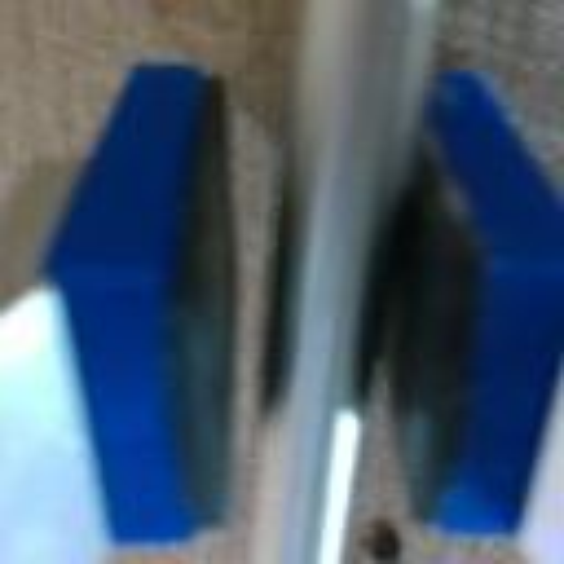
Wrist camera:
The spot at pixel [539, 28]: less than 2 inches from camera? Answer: No
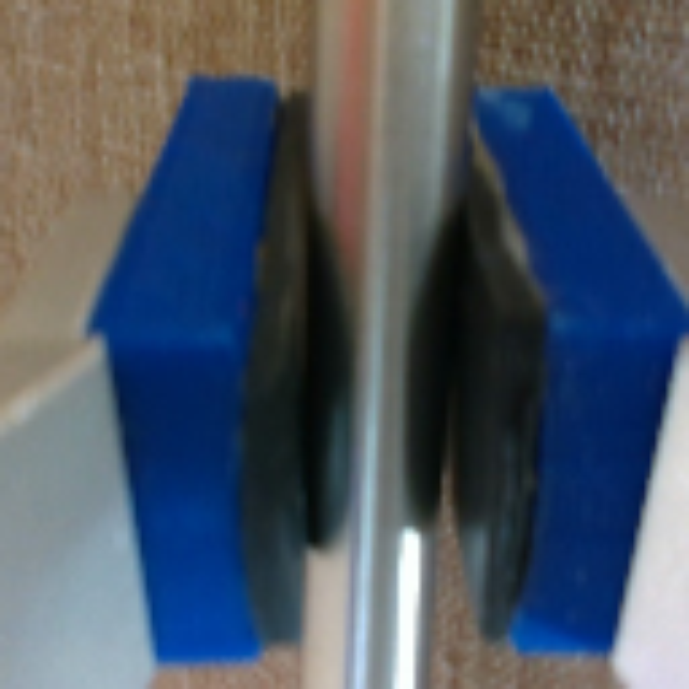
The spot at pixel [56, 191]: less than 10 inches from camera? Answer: Yes
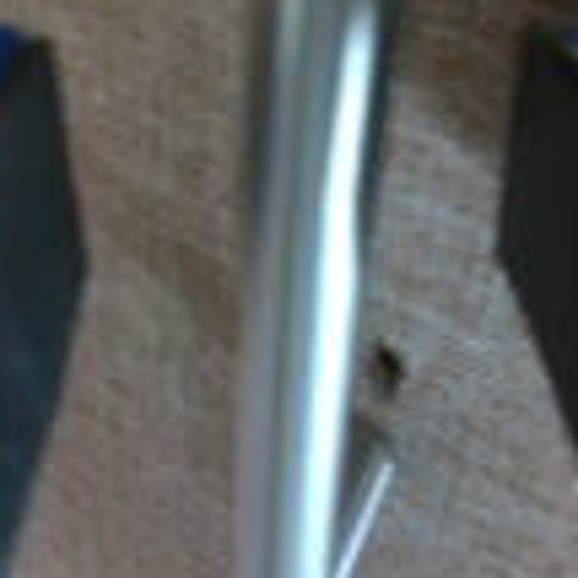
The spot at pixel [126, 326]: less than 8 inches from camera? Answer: Yes
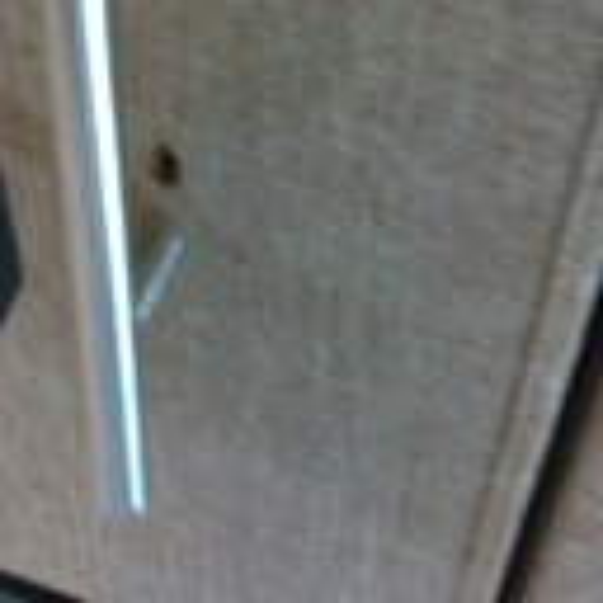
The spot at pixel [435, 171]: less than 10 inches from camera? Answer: Yes
